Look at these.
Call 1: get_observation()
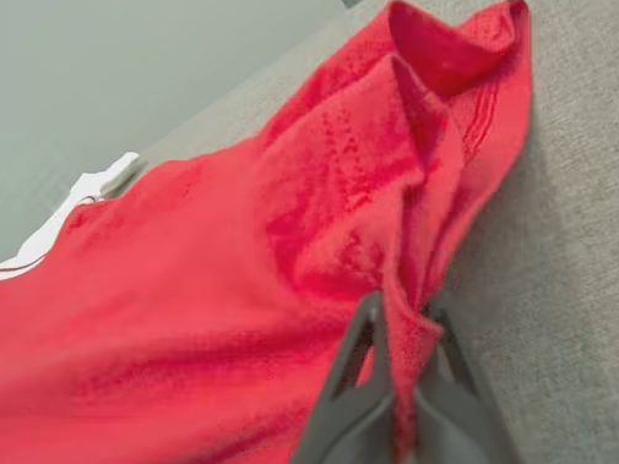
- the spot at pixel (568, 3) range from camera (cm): 20.3
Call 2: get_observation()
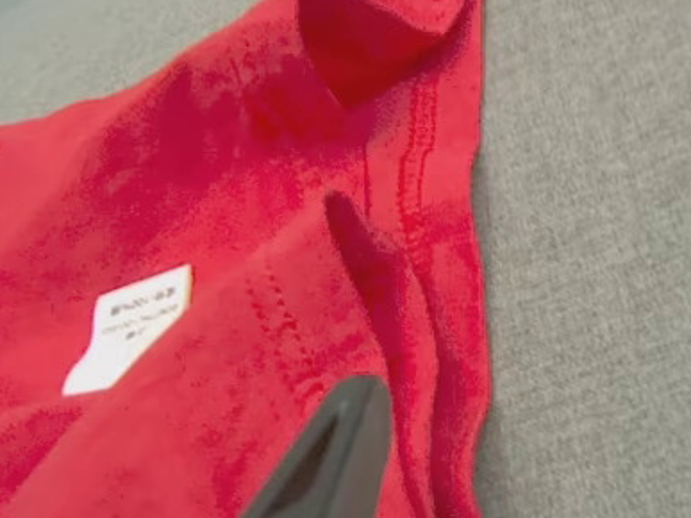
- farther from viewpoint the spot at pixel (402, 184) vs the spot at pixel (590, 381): spot at pixel (402, 184)
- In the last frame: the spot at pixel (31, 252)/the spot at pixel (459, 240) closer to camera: spot at pixel (459, 240)
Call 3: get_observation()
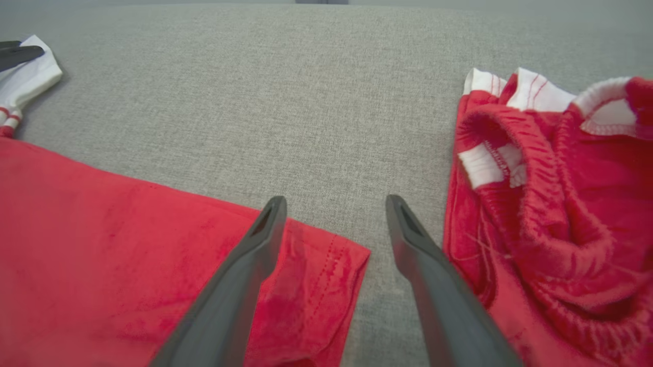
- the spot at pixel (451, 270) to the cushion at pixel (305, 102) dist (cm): 12.3
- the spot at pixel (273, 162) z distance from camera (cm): 13.8
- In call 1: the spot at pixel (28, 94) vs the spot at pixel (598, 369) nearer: spot at pixel (598, 369)
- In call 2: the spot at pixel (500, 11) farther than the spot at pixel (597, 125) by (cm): 4.0
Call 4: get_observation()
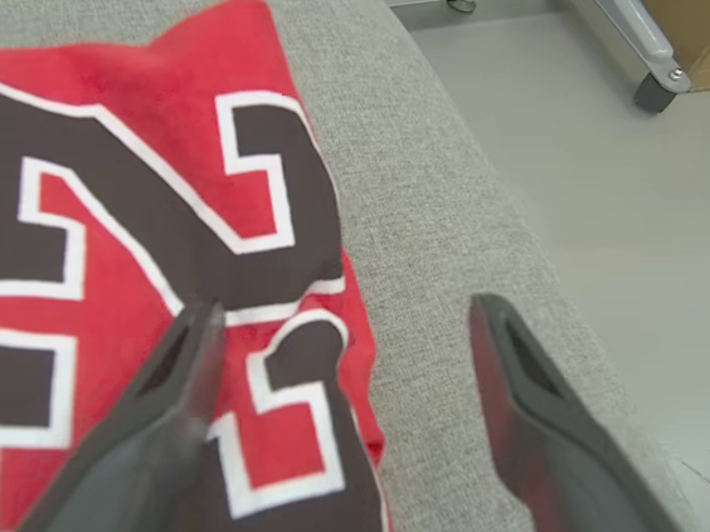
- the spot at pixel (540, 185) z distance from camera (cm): 64.9
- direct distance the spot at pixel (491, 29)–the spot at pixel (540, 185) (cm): 22.3
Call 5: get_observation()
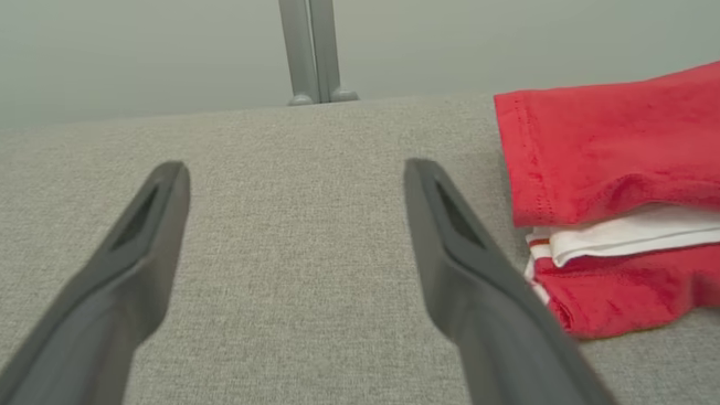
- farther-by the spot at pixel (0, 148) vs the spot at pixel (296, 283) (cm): 14.0
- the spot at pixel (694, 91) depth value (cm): 28.9
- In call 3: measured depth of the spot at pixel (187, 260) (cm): 11.4
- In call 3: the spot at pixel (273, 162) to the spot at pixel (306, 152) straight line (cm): 1.9
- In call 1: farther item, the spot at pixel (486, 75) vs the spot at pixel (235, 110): spot at pixel (235, 110)
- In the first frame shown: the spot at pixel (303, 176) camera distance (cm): 16.2
